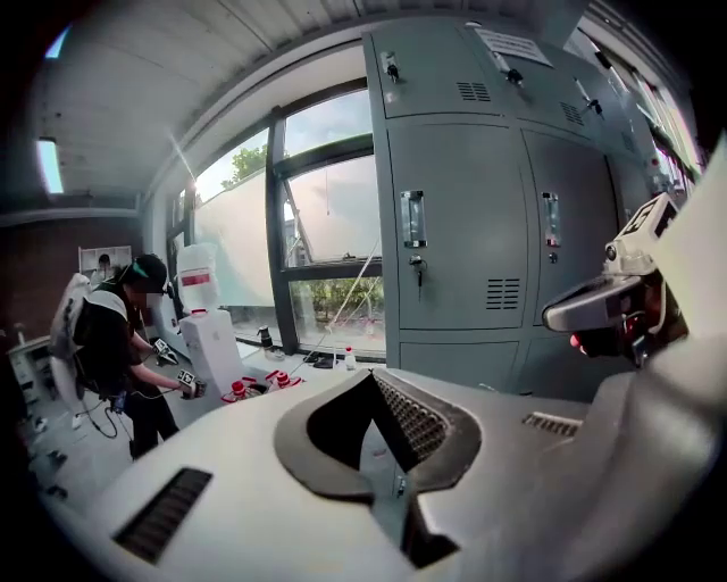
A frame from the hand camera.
> whether the spot at <500, 284> is farther from the viewer than the spot at <320, 291>
Answer yes or no.
No.
> Find the distance between the spot at <444, 316> and the camera. Answer in a sentence.
The image puts the spot at <444, 316> at a depth of 32.2 cm.
> Is the spot at <459, 247> in excess of 20 cm from the lens? Answer yes or no.
Yes.
> Tell which is farther away: the spot at <319, 205> or the spot at <433, 231>. Answer in a sentence.
Between the spot at <433, 231> and the spot at <319, 205>, the one that lies farther from the camera is the spot at <319, 205>.
> I want to know how far the spot at <409, 280> is from the camera. Answer in a sentence.
The spot at <409, 280> appears at a camera distance of 32.6 cm.
